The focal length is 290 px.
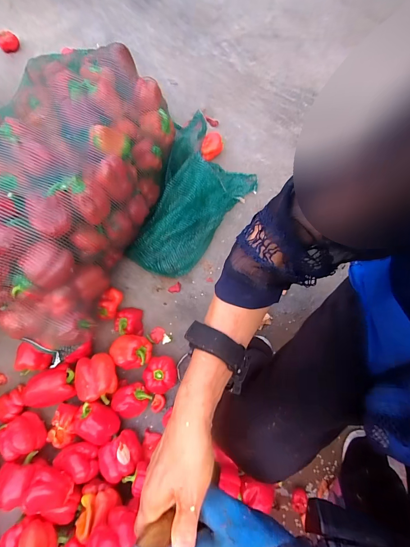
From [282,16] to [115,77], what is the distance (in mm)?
907

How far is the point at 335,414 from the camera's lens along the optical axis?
349mm

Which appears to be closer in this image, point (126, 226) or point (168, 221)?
point (126, 226)

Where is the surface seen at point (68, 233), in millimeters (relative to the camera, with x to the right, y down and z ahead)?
(-271, -80, 568)

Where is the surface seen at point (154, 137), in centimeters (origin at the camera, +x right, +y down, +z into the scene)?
(-12.9, -34.6, 72.6)

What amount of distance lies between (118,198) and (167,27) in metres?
0.963

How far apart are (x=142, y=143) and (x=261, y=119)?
521 millimetres

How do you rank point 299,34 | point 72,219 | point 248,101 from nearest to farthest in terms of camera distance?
point 72,219 → point 248,101 → point 299,34

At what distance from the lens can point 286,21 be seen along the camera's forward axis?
115.7 cm

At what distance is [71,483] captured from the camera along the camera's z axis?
1.863 ft

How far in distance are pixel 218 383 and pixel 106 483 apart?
504mm

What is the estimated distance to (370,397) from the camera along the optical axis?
0.364 metres

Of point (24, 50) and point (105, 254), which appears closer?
point (105, 254)

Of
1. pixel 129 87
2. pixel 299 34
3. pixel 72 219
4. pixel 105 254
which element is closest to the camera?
pixel 72 219

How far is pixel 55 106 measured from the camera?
2.107ft

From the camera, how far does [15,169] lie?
1.783 ft

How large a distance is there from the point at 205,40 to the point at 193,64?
0.170 meters

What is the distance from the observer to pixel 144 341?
2.286 feet

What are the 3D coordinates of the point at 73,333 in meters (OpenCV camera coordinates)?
(-0.275, 0.125, 0.598)

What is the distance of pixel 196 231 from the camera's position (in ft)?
2.731

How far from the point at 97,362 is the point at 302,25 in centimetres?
147.9

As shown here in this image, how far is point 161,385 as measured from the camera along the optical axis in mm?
668

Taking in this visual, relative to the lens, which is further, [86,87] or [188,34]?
[188,34]
